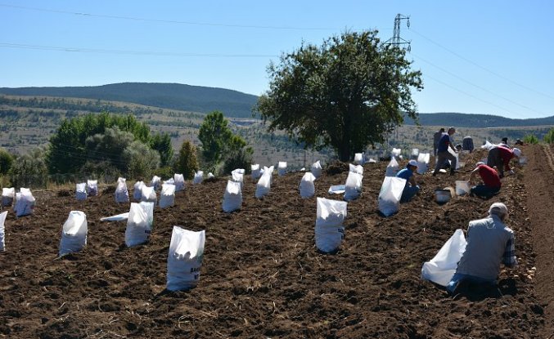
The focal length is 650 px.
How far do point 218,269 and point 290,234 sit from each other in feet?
7.78

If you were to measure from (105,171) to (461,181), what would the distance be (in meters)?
30.9

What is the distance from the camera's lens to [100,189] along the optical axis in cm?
2233

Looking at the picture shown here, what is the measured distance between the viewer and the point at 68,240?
10.5 m

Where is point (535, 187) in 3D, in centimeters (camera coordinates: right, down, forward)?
(576, 40, 1445)

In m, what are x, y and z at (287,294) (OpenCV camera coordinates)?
(0.13, 1.54, 8.00)

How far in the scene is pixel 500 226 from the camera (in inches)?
284

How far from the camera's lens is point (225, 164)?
40.8m

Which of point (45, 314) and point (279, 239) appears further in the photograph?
point (279, 239)

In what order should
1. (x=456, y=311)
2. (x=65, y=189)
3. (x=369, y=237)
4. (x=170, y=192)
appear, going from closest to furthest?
1. (x=456, y=311)
2. (x=369, y=237)
3. (x=170, y=192)
4. (x=65, y=189)

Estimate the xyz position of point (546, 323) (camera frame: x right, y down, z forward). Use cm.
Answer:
(262, 151, 632)

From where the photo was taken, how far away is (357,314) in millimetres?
6945

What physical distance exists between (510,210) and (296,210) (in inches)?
173

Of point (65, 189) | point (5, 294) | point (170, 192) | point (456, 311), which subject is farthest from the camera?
point (65, 189)

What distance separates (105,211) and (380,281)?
8628 millimetres

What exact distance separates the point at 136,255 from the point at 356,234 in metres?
3.61

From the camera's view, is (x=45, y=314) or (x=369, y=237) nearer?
(x=45, y=314)

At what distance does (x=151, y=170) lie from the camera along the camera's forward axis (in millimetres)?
47969

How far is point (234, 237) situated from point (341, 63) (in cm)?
2145

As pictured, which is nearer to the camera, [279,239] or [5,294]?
[5,294]

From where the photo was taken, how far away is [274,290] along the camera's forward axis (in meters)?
8.21

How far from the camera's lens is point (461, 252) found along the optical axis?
7.78 m

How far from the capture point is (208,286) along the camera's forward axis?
8562 mm
